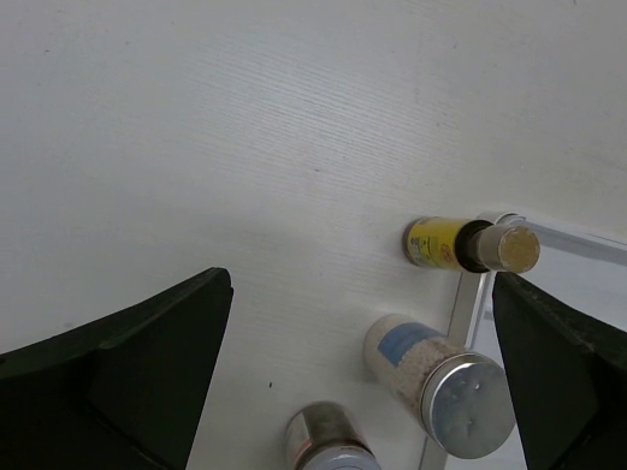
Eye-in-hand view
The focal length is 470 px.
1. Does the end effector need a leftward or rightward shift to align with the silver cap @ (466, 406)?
right
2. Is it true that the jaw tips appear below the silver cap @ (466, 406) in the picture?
no
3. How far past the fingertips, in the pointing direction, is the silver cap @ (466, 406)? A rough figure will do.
1 cm
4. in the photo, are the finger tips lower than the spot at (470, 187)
yes
